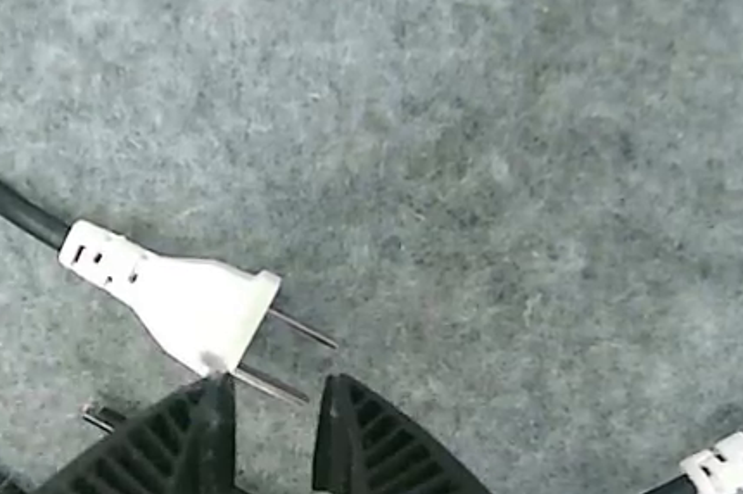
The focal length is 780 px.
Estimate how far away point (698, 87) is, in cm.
15.3
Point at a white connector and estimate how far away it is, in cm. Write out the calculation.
Position in the image: (203, 310)
Opposite edges: (179, 359), (207, 261)
Size in the image = sqrt((207 - 179)^2 + (359 - 261)^2) = 102 px
True size: about 1.9 cm
Distance from the camera = focal length * true size / size in the image = 780 * 1.9 / 102 = 14.5 cm
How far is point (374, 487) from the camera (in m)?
0.104
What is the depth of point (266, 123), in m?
0.151
